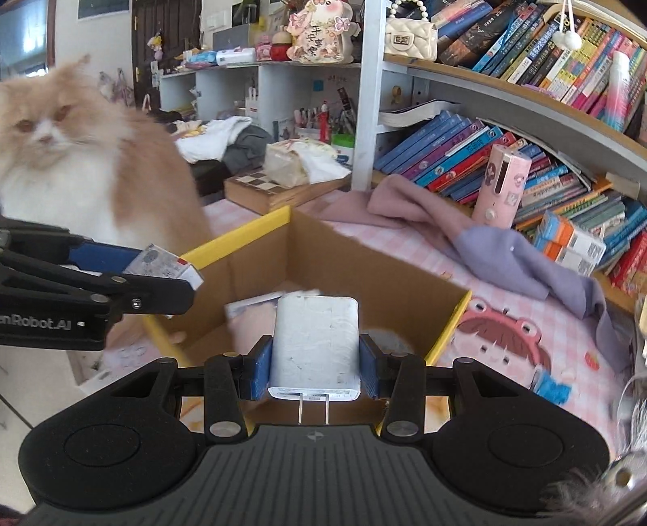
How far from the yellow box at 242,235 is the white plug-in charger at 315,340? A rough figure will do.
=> 222 millimetres.
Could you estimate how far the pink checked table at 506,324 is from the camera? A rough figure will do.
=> 380 millimetres.
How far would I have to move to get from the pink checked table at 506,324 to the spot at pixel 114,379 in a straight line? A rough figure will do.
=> 536 millimetres.
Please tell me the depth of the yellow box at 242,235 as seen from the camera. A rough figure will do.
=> 327 millimetres.
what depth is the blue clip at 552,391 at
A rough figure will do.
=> 267 millimetres.
